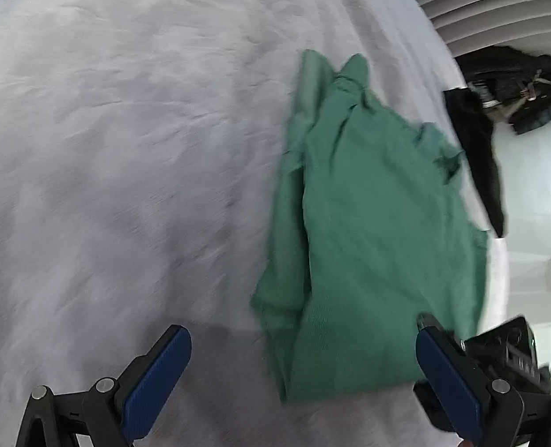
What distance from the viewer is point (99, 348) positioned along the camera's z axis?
0.335 ft

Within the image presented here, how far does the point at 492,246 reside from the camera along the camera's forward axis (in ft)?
1.871

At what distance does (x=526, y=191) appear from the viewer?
46.71 inches

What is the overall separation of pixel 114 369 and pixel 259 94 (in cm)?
20.5

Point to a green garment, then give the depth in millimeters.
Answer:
(371, 220), 226 millimeters

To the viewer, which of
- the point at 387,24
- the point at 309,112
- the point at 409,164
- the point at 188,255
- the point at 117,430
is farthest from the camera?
the point at 387,24

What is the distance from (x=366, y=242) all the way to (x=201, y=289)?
0.138 m

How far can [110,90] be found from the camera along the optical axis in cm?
13.1

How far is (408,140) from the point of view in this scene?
32.7 centimetres

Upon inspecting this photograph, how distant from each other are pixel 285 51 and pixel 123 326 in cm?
25.9

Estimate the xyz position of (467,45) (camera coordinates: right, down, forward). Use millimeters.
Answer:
(1159, -1181, 1109)

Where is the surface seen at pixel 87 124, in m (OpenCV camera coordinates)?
(-0.107, -0.058, 0.119)

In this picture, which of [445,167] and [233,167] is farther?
[445,167]

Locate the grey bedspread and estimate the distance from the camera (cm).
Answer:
(100,147), 12.3 cm

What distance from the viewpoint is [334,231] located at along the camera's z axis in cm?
19.4

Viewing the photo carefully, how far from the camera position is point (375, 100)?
0.970 ft

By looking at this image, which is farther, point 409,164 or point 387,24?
point 387,24

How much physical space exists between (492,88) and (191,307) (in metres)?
1.993

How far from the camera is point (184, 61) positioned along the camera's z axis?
6.54 inches
